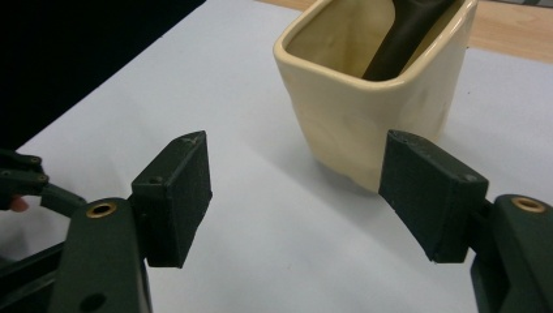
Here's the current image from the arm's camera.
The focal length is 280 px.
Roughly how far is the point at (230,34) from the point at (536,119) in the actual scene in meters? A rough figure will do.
0.35 m

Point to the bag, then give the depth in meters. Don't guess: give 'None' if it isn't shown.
None

